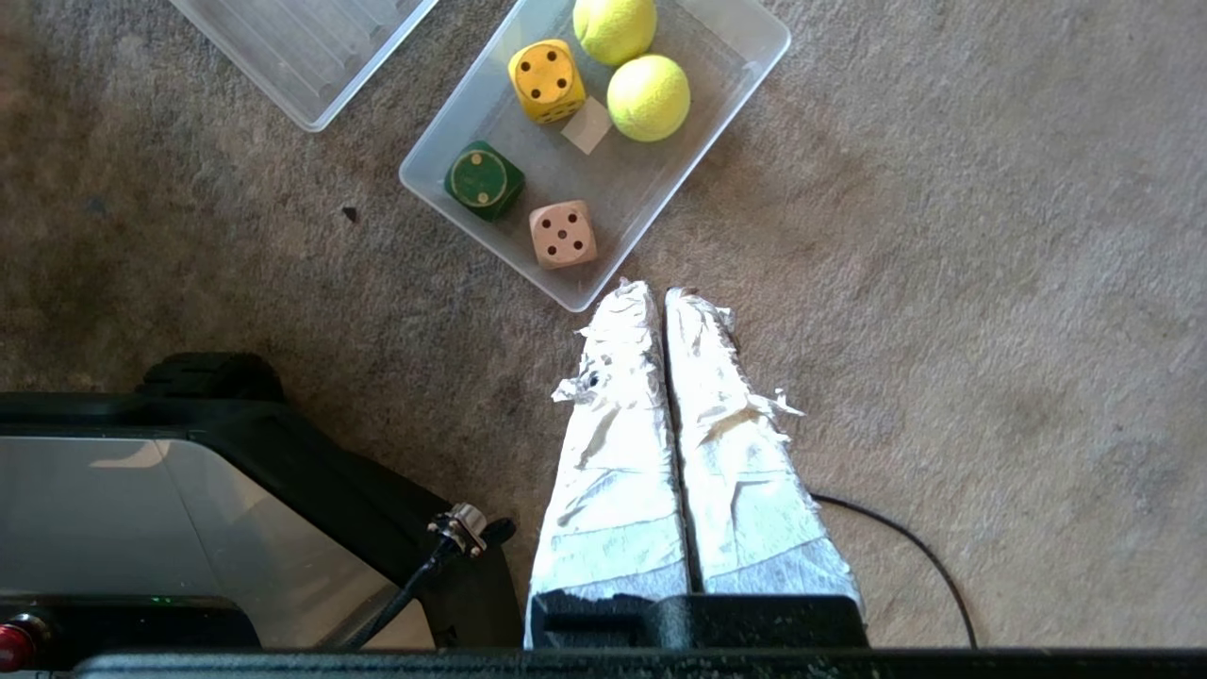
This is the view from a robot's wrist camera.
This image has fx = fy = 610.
If the items were listed from top to bottom as they appear in the image, would the green die at <484, 180> come after the tennis ball? Answer: yes
If y coordinates were measured upward from the bottom edge of the photo, which of the green die at <484, 180> or the tennis ball would have the smaller y? Answer: the green die
